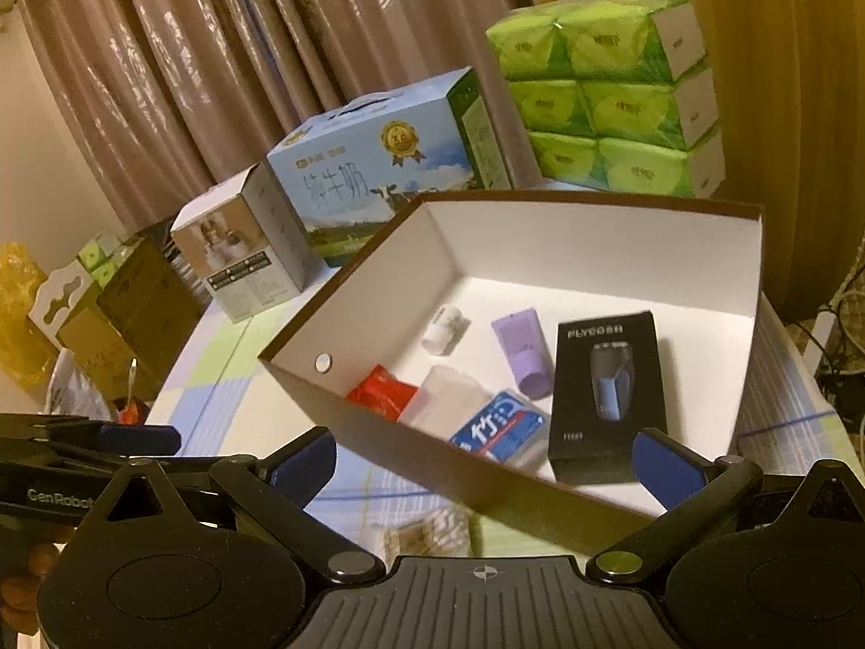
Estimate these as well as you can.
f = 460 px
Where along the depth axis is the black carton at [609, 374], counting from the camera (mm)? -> It's 315 millimetres away.
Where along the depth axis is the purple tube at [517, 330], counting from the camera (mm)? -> It's 425 millimetres away.
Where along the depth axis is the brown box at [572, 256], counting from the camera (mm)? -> It's 424 millimetres away.
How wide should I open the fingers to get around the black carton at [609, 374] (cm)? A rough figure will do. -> I'd say 8 centimetres.
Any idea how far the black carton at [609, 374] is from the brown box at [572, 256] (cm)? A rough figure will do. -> I get 15 centimetres.
